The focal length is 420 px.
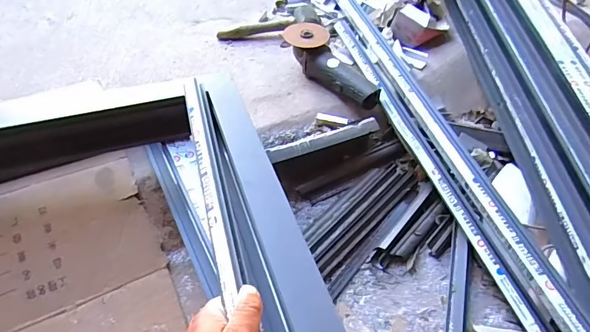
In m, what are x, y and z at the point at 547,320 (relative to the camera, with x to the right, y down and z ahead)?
(0.394, 0.242, 0.655)

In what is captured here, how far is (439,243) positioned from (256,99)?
476 millimetres

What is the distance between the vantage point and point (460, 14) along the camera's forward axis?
105.0 centimetres

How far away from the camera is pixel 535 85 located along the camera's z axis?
2.642 feet

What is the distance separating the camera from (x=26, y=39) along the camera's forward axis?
42.15 inches

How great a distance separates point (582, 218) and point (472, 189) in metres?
0.170

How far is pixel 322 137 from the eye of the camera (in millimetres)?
797

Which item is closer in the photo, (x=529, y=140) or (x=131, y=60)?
(x=529, y=140)

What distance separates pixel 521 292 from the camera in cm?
67.2

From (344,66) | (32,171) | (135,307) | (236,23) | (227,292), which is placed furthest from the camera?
(236,23)

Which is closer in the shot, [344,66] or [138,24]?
[344,66]

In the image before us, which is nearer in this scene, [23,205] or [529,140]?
[23,205]

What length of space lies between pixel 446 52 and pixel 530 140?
0.336m

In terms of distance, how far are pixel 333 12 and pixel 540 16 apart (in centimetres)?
50.6

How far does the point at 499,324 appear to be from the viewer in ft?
2.290

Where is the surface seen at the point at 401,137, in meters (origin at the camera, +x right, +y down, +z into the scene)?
(0.216, -0.057, 0.849)

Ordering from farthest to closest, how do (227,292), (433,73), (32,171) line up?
(433,73)
(32,171)
(227,292)

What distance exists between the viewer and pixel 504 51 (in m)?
0.903

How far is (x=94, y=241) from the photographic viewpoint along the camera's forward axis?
2.296 feet

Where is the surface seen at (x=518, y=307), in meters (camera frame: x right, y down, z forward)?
(0.352, 0.223, 0.661)

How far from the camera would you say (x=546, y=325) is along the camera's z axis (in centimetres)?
64.9

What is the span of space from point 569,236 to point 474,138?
0.288 meters

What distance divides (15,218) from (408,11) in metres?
0.924
